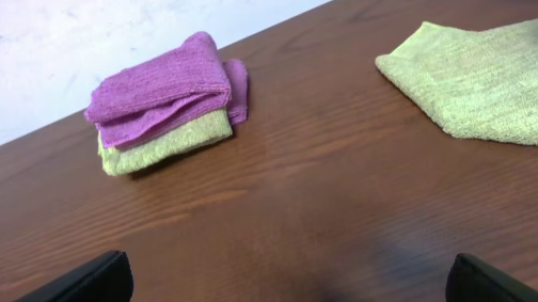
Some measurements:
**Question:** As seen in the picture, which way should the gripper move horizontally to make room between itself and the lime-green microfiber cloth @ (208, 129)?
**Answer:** right

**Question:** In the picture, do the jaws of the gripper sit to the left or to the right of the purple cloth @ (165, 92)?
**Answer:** right

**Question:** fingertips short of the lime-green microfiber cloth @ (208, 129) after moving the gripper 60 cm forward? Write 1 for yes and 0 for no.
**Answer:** 0

